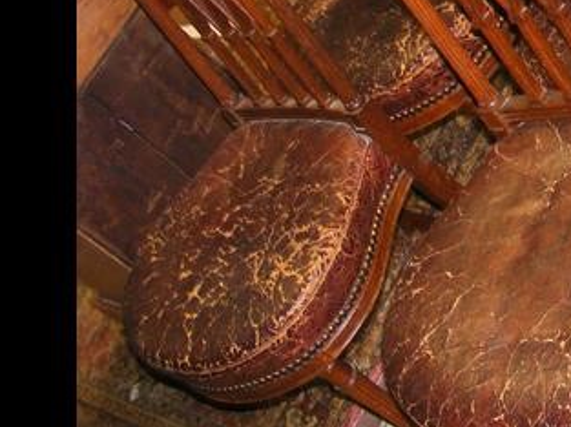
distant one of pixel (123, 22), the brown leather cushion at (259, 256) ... pixel (123, 22)
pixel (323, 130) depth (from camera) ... 2.73 meters
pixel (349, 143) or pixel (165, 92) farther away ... pixel (165, 92)
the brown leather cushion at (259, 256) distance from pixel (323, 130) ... 0.23 meters
